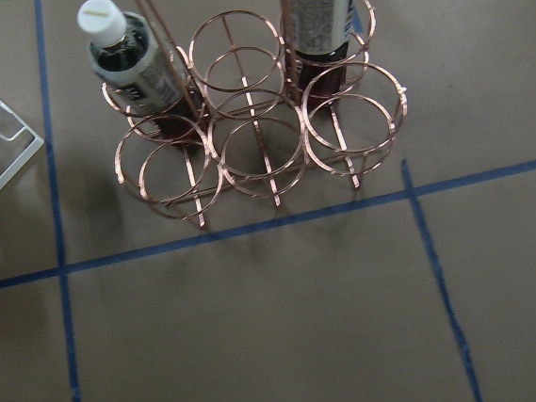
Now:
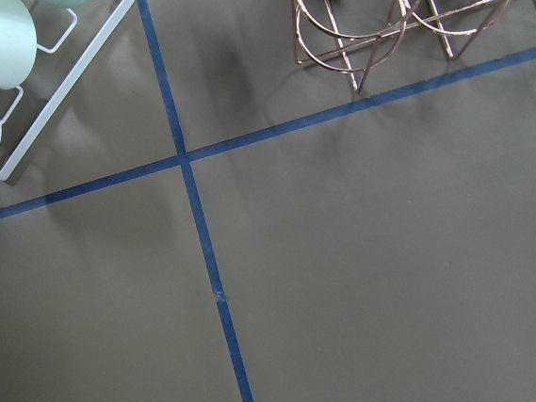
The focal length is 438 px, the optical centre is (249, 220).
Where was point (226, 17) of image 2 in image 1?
[111, 160]
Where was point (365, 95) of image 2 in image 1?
[210, 231]
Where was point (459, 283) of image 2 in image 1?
[270, 398]
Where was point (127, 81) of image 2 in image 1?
[29, 204]
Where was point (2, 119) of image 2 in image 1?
out of view
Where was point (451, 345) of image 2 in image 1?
out of view
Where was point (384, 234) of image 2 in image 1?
[214, 349]
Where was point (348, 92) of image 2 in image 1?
[196, 228]
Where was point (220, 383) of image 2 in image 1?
out of view
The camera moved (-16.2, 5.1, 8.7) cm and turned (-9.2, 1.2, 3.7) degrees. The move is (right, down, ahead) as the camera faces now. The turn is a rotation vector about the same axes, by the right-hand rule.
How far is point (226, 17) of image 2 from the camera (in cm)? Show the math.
Same point in image 1: (111, 160)
Lens distortion: small
Without the rotation = (111, 160) rotated by (9.2, -1.2, -3.7) degrees = (90, 95)
Parallax in x = 90 - 226 = -136 px
Pixels from centre = 90 - 249 = -159 px
Depth = (focal length · move right - pixels from centre · move ahead) / parallax = (438 · (-16.2) - (-159) · 8.7) / (-136) = (-7095.6 - (-1383.3)) / (-136) = -5712.3 / (-136) = 42.0 cm
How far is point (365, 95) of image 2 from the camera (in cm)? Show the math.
Same point in image 1: (210, 231)
Lens distortion: small
Without the rotation = (210, 231) rotated by (9.2, -1.2, -3.7) degrees = (199, 163)
Parallax in x = 199 - 365 = -166 px
Pixels from centre = 199 - 249 = -50 px
Depth = (focal length · move right - pixels from centre · move ahead) / parallax = (438 · (-16.2) - (-50) · 8.7) / (-166) = (-7095.6 - (-435)) / (-166) = -6660.6 / (-166) = 40.1 cm
